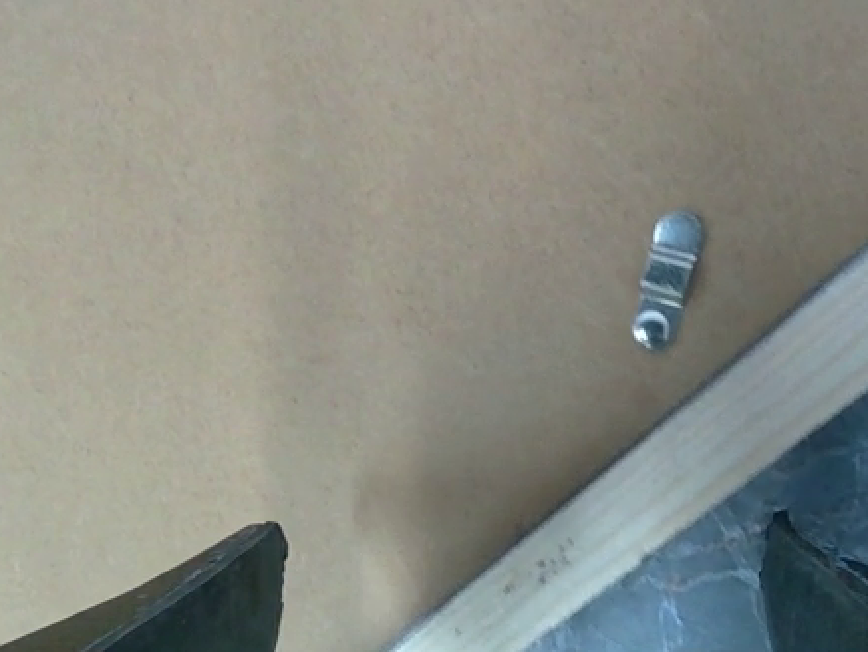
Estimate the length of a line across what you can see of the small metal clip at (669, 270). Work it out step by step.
True span ≈ 2.4 cm
Opposite edges: (649, 348), (685, 211)
Apparent span = √((685 − 649)² + (348 − 211)²) = 142 px
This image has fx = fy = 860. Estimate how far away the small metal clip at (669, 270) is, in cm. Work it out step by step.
Distance = focal length × true span / apparent span = 860 × 2.4 / 142 = 14.5 cm
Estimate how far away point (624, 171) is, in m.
0.15
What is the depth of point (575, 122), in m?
0.15
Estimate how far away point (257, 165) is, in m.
0.18
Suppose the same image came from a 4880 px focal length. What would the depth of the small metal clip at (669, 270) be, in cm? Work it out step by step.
Distance = focal length × true span / apparent span = 4880 × 2.4 / 142 = 82.5 cm
